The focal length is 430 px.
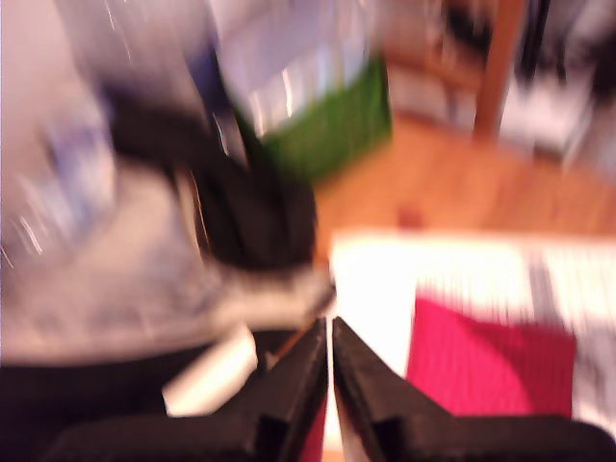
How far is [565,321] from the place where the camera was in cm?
40.3

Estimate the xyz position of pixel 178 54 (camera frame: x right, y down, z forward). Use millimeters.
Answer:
(-144, -193, 464)

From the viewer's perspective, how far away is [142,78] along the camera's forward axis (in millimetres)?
472

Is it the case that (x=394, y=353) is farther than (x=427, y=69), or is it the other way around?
(x=427, y=69)

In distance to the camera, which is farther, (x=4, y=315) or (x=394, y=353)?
(x=394, y=353)

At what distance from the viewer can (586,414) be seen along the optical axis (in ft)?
1.168

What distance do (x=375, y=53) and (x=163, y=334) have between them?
373 mm

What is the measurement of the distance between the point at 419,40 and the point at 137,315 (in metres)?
0.544

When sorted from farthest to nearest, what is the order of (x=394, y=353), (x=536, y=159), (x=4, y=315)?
(x=536, y=159)
(x=394, y=353)
(x=4, y=315)

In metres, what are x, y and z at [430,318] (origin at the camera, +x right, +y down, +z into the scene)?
(0.112, 0.079, 0.420)

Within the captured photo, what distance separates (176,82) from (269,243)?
0.674 ft

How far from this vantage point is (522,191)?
49.8cm

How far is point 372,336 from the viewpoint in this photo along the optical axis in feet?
1.406

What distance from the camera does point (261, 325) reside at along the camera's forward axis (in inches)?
17.50

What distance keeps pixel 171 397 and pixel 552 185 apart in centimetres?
46.6

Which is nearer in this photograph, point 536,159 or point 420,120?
point 536,159

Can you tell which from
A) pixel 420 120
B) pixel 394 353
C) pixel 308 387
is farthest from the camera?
pixel 420 120

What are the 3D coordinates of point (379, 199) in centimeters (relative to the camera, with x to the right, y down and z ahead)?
(7.9, -4.5, 53.0)

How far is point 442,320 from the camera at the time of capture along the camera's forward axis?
16.38 inches

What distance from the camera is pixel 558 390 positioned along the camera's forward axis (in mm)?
364

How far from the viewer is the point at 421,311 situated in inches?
16.84

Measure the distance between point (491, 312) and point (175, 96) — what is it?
398 mm

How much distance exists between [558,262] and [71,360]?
1.496 feet
